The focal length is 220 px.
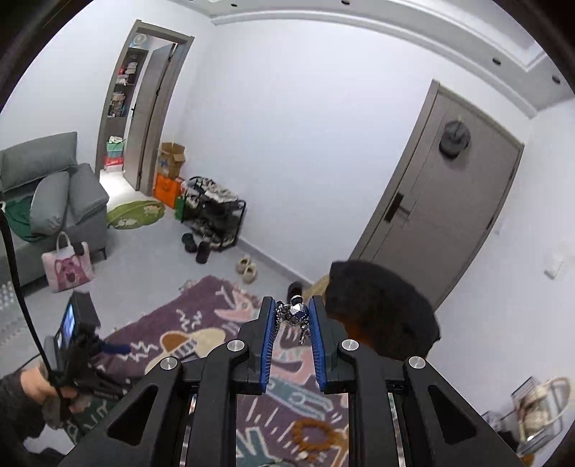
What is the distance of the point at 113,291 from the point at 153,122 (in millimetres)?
2020

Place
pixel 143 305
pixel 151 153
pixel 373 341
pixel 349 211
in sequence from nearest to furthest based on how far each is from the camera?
pixel 373 341 → pixel 143 305 → pixel 349 211 → pixel 151 153

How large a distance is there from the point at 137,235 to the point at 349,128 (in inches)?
79.83

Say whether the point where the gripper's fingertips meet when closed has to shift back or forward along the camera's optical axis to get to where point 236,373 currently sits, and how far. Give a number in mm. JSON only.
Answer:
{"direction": "back", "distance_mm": 63}

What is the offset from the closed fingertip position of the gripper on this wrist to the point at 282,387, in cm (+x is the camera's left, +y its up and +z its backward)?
(2.1, -28.1, -30.3)

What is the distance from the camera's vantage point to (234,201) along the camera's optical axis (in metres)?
1.858

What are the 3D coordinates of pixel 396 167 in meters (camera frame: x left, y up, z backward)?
(-0.746, 0.566, -1.364)

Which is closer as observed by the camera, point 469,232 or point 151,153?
point 469,232

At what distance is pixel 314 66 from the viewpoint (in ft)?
4.360

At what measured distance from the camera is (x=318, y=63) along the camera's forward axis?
1.302 meters

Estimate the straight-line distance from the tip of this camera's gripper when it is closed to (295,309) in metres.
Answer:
0.009

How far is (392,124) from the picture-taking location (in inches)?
50.21

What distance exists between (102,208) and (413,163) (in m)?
2.170

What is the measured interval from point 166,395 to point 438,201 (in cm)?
170.2

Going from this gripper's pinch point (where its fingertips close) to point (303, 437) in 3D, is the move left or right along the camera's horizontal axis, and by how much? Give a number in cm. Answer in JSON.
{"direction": "right", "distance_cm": 2.5}

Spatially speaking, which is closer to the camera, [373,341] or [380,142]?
[373,341]

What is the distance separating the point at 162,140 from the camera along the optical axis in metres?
2.159

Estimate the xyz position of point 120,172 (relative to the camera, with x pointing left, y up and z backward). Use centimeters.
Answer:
(272.8, 120.1, -260.5)

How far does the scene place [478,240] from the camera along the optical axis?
1.224 meters

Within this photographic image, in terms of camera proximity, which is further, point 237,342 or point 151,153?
point 151,153

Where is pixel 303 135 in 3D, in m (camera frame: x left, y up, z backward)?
(-0.097, 0.878, -1.576)

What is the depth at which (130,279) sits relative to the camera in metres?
1.303

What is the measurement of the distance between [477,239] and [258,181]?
1.875 m

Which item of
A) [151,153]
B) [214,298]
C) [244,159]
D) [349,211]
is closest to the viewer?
[214,298]

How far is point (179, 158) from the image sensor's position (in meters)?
2.120

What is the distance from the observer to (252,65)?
150.1 centimetres

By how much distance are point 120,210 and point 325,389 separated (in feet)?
8.695
